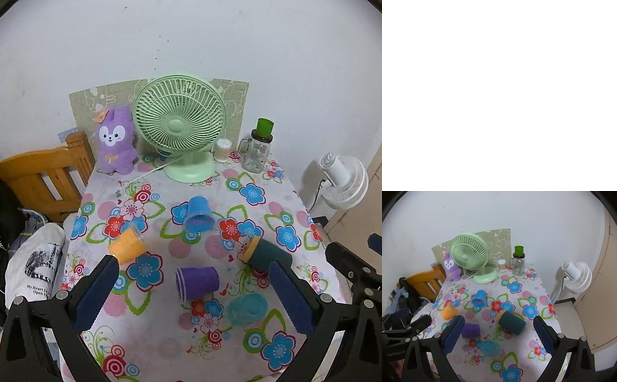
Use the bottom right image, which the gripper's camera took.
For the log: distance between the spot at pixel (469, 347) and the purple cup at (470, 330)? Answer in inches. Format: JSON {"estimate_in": 3.5}
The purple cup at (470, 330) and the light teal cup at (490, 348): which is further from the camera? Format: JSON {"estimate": "purple cup"}
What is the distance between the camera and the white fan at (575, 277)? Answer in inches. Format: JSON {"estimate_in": 20.2}
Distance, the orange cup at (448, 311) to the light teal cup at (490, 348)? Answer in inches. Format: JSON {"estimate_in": 10.6}
